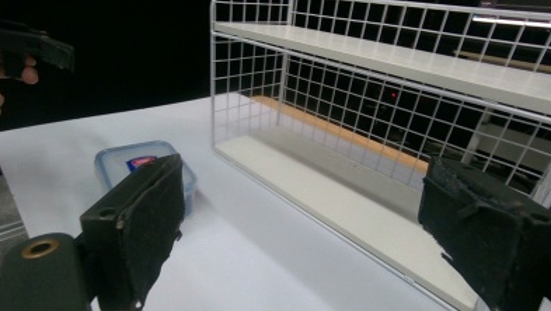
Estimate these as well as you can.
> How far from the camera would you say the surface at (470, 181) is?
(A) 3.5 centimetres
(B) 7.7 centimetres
(B) 7.7 centimetres
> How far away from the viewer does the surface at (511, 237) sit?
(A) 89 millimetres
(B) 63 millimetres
(B) 63 millimetres
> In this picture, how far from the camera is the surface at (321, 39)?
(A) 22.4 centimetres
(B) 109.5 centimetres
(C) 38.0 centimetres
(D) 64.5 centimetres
(C) 38.0 centimetres
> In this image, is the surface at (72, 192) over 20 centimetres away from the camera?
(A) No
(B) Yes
(B) Yes
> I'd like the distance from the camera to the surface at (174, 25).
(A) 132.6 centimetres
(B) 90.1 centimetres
(B) 90.1 centimetres
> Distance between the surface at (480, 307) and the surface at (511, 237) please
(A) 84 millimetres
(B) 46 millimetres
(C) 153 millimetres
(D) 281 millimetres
(D) 281 millimetres
